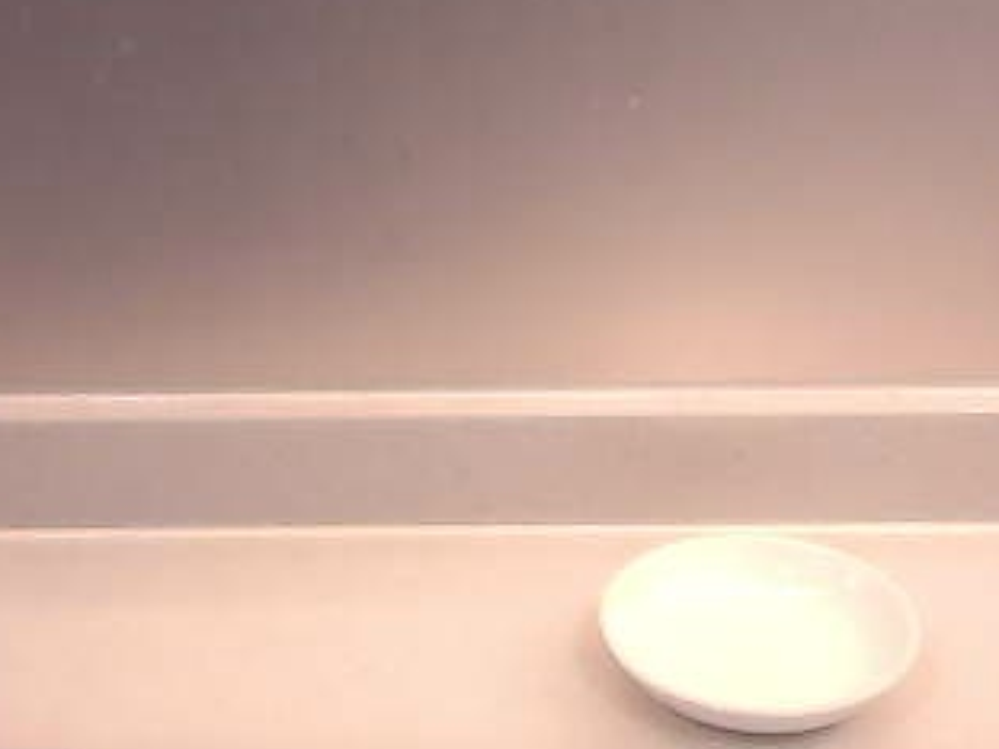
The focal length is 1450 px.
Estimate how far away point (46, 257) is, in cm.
54.5
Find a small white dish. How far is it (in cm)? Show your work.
Position in the image: (763, 632)
Edges: (600, 633), (923, 633)
Apparent size = 923 − 600 = 323 px
True size ≈ 10.5 cm
Distance from the camera = focal length × true size / apparent size = 1450 × 10.5 / 323 = 47.1 cm
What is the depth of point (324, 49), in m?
0.512
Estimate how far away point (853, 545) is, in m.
0.559
